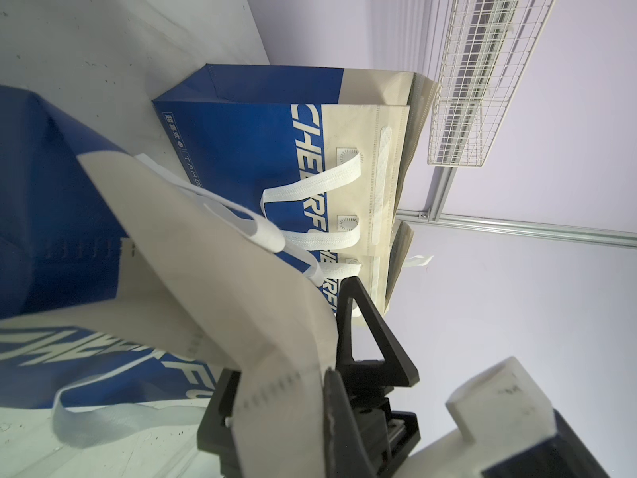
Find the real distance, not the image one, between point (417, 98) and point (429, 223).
66.1 cm.
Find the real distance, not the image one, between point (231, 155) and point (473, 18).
40.9 cm.
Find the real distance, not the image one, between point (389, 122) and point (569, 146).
55.3 cm.
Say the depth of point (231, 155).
31.1 cm.
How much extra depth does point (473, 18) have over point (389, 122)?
14.1 cm.
